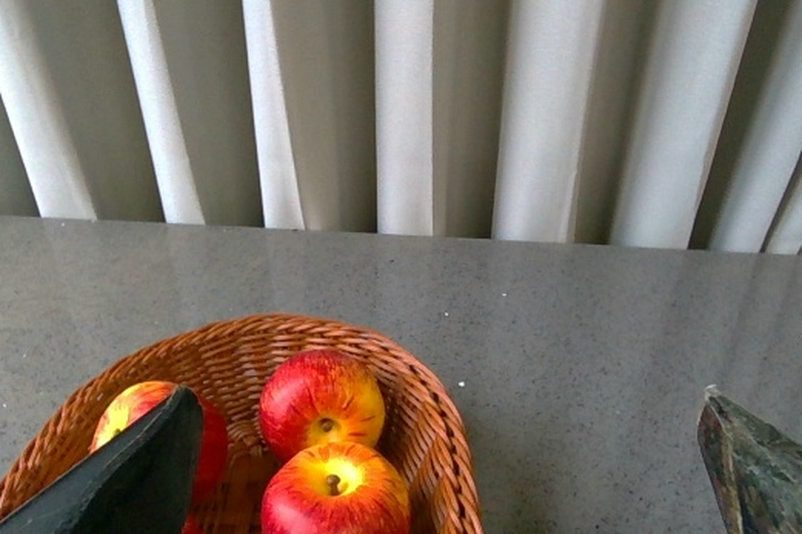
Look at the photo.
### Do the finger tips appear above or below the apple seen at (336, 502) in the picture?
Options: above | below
above

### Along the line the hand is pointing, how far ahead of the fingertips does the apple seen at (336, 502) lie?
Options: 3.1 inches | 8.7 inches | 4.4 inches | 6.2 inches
4.4 inches

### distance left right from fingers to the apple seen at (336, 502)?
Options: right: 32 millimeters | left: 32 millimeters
left: 32 millimeters

